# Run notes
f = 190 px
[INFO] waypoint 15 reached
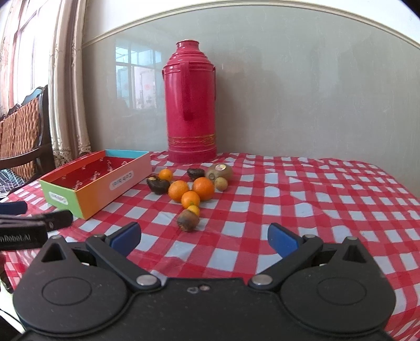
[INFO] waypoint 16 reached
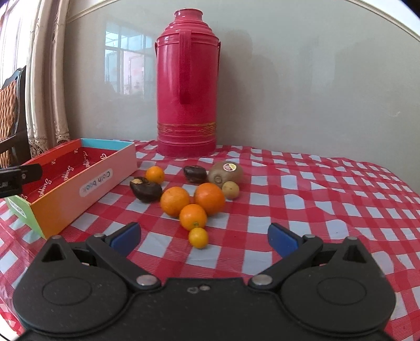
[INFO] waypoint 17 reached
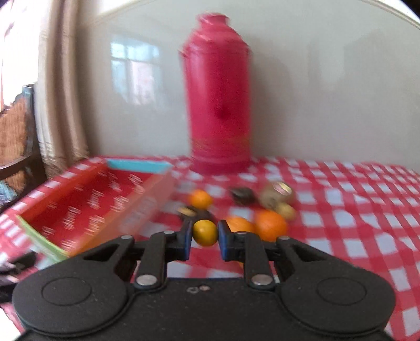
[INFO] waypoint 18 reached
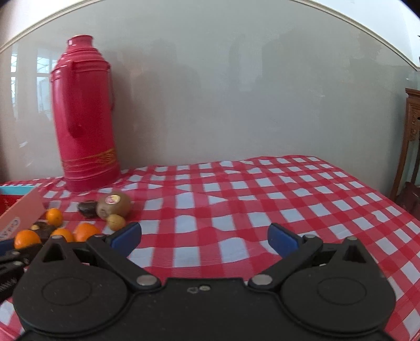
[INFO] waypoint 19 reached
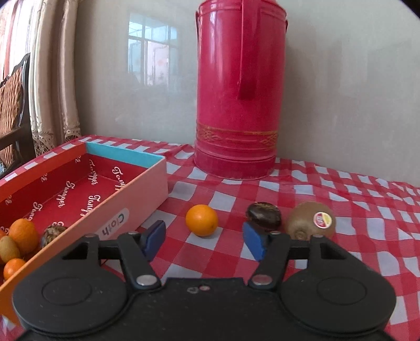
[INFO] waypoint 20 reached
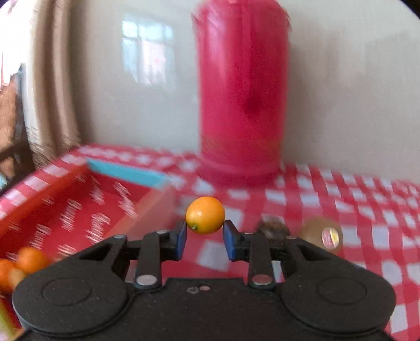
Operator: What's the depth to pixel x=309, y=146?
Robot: Roughly 14.8 inches from the viewpoint.
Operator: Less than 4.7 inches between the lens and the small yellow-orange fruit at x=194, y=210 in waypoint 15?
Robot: no
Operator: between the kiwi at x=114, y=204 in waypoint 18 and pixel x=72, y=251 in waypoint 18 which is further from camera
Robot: The kiwi at x=114, y=204 in waypoint 18 is the more distant one.
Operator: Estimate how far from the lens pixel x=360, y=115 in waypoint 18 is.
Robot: It's about 21.2 inches away.
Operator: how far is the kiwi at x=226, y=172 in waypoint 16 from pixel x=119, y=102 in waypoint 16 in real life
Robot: Somewhere around 19.4 inches.
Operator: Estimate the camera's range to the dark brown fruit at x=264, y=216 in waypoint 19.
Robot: About 7.5 inches.
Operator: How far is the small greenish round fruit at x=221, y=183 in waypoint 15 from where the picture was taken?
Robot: Maybe 14.8 inches.
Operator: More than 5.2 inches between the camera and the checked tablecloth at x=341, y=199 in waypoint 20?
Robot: yes
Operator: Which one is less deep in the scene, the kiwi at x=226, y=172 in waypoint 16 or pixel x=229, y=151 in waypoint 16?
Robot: The kiwi at x=226, y=172 in waypoint 16 sits closer.
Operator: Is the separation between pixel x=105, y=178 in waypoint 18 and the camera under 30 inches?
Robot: yes
